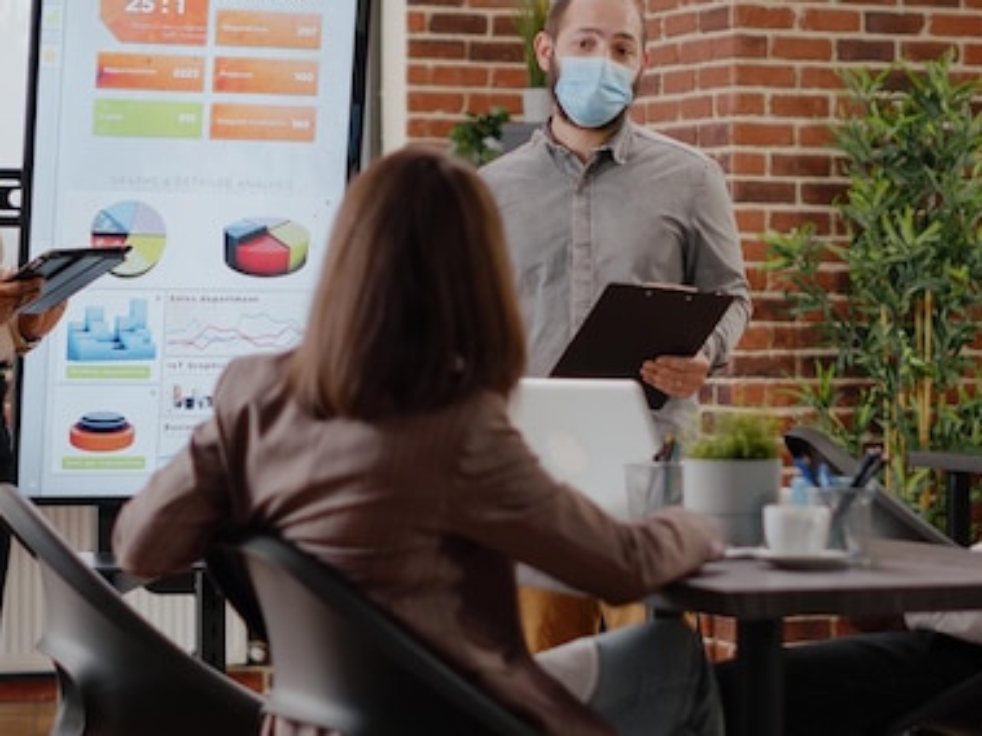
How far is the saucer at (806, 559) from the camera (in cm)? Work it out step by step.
Edge pixels: (762, 560), (850, 561)
Actual span: about 10.0 cm
Span in pixels = sqrt((850 - 762)^2 + (561 - 560)^2) = 88 px
Focal length: about 2470 px
Distance from the camera = focal length * actual span / span in pixels = 2470 * 10.0 / 88 = 280.7 cm
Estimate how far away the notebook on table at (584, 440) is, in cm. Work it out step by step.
Edge pixels: (512, 422), (652, 422)
Actual span: about 18.3 cm
Span in pixels = 652 - 512 = 140 px
Distance from the camera = focal length * actual span / span in pixels = 2470 * 18.3 / 140 = 322.9 cm
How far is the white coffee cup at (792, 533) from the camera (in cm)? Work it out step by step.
Edge pixels: (763, 529), (829, 529)
Actual span: about 7.6 cm
Span in pixels = 829 - 763 = 66 px
Distance from the camera = focal length * actual span / span in pixels = 2470 * 7.6 / 66 = 284.4 cm
